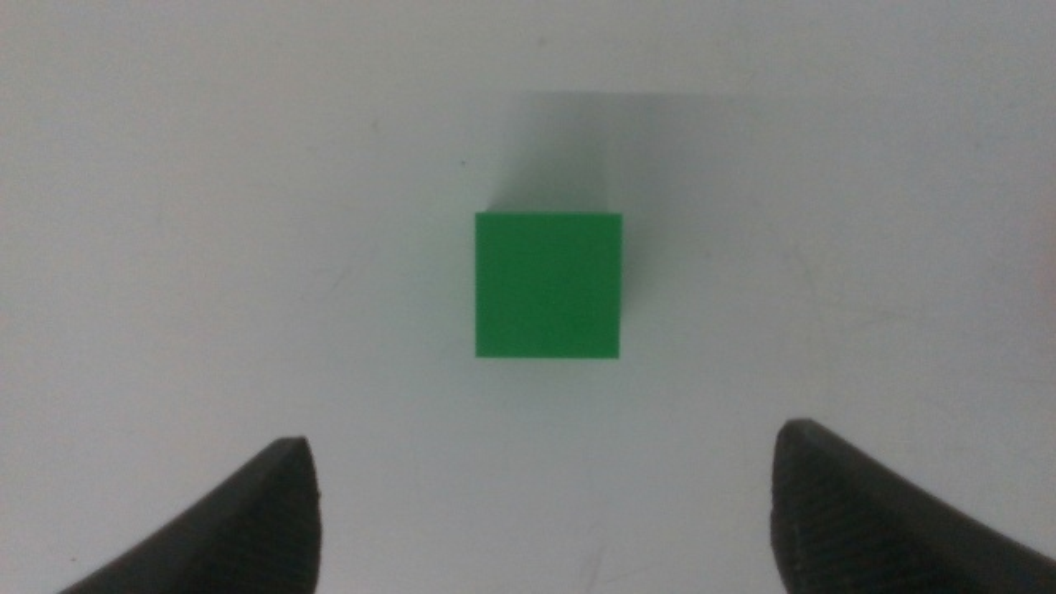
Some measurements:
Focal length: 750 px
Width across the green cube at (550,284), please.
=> 4.8 centimetres
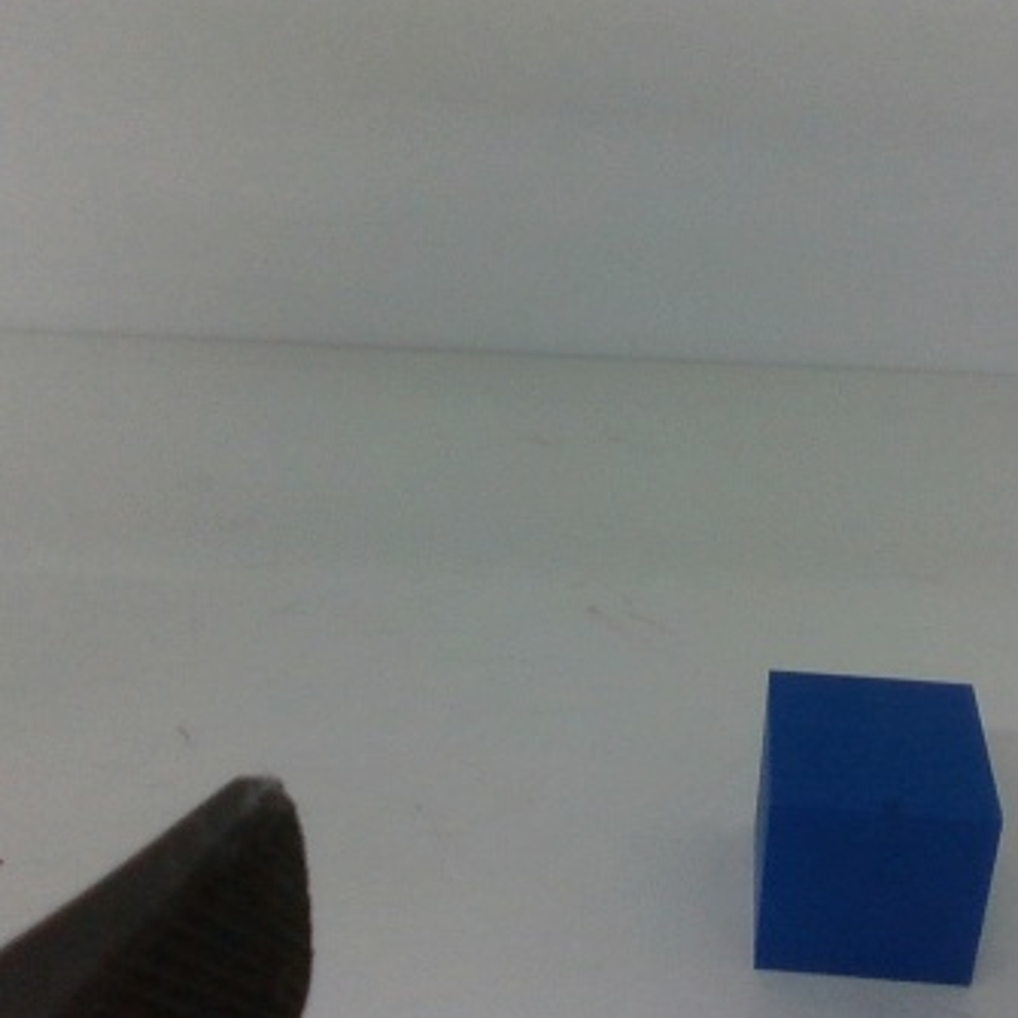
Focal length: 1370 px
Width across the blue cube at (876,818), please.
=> 5.0 centimetres
